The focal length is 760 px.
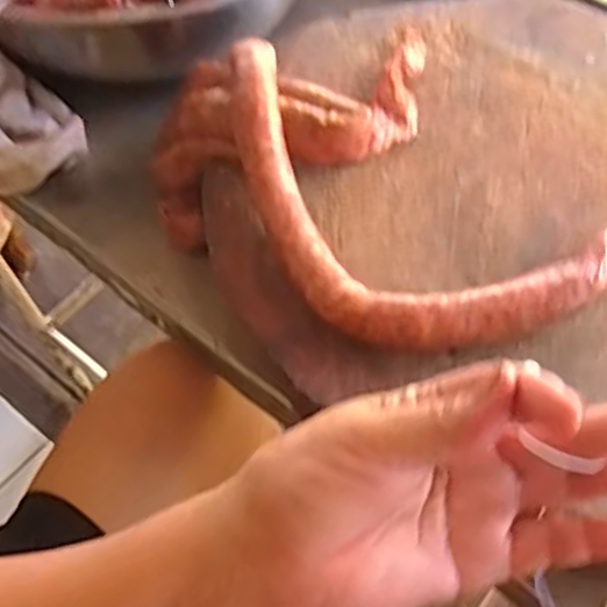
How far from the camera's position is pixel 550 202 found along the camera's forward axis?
0.474m

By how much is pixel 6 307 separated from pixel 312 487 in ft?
4.095

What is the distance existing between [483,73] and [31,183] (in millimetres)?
352

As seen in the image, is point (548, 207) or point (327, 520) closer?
point (327, 520)

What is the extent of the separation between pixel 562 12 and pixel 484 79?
0.327 ft

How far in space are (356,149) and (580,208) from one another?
147mm

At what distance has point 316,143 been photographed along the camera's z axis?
47.1cm

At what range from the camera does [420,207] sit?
0.477 m

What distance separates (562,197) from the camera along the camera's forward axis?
1.561ft

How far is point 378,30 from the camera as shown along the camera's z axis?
0.554 m

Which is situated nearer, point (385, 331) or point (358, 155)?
point (385, 331)

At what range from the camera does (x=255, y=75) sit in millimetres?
471

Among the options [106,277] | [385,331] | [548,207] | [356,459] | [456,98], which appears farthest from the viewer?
[106,277]

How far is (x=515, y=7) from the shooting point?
1.885 feet

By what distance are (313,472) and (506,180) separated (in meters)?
0.296

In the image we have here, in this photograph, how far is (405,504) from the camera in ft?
0.893

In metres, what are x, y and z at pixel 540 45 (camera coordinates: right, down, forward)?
(0.176, -0.191, 0.551)

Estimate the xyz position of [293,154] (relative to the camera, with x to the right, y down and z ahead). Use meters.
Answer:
(-0.006, -0.093, 0.477)

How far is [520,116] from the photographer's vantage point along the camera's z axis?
1.689 ft

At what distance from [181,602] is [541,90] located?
0.419 metres

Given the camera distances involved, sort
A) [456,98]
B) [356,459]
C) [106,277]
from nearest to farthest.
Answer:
[356,459] → [456,98] → [106,277]

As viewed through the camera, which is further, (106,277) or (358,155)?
(106,277)

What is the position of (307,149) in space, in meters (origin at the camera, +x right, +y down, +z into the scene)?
(0.003, -0.096, 0.475)
